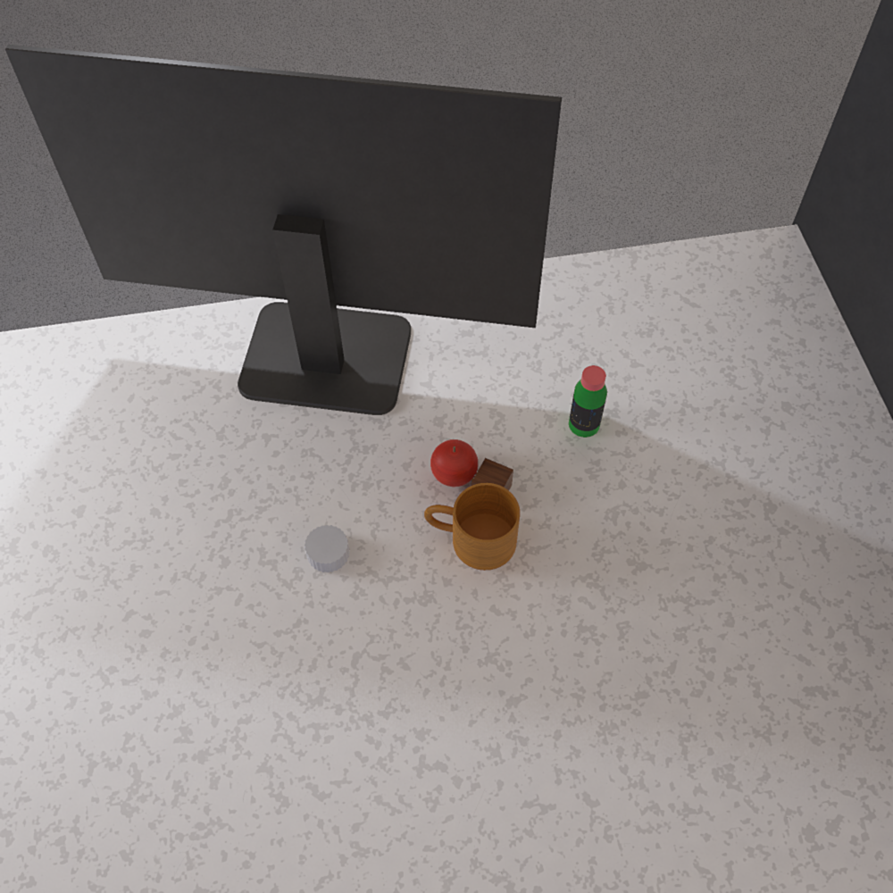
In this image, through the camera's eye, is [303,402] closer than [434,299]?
No

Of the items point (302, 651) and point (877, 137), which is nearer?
point (302, 651)

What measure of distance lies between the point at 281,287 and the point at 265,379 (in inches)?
5.92

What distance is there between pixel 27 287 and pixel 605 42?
1819 millimetres

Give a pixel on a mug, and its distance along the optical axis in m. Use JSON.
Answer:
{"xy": [481, 521], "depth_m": 1.284}

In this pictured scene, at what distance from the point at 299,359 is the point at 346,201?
29.1cm

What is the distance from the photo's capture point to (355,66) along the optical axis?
3.037 metres

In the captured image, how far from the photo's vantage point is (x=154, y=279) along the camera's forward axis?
4.347 feet

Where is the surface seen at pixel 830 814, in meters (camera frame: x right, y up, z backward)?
(0.413, -0.396, -1.099)

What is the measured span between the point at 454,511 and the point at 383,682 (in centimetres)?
21.5

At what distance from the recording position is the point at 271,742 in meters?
1.142

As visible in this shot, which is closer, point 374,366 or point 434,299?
point 434,299

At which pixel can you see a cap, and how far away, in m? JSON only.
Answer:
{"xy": [327, 548], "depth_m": 1.242}

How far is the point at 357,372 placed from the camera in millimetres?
1400

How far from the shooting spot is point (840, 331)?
1447 millimetres

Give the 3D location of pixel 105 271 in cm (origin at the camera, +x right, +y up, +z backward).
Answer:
(-44.2, 22.7, -132.5)

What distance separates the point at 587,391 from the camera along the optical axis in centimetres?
127.9

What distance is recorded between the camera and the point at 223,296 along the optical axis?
2.568 metres

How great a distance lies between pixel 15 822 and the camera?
1097 millimetres
